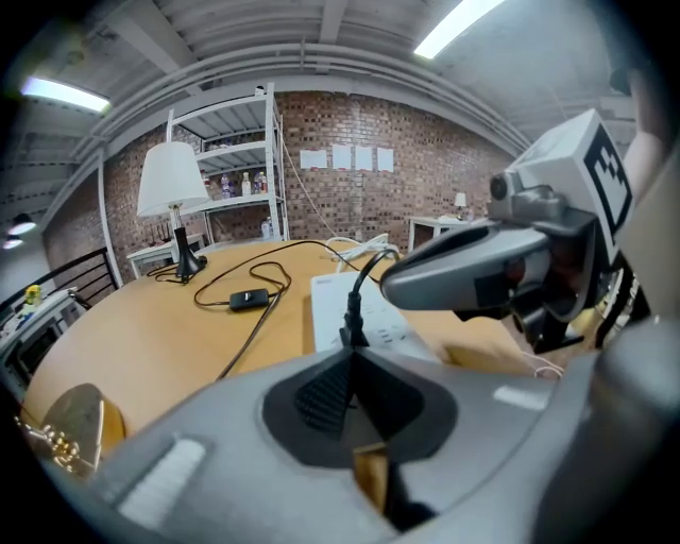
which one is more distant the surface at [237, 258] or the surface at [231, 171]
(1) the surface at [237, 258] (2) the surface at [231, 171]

(2) the surface at [231, 171]

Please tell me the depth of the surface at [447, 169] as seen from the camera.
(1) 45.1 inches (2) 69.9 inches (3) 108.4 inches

(2) 69.9 inches

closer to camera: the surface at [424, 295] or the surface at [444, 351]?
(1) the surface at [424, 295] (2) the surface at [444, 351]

(1) the surface at [424, 295]

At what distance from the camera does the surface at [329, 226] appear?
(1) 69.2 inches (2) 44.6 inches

(1) 69.2 inches

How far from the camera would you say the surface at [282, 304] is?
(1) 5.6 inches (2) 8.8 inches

(2) 8.8 inches

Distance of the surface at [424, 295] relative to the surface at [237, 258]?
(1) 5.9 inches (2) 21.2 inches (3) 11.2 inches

(2) 21.2 inches

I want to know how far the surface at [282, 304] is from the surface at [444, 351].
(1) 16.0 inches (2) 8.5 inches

(2) 8.5 inches

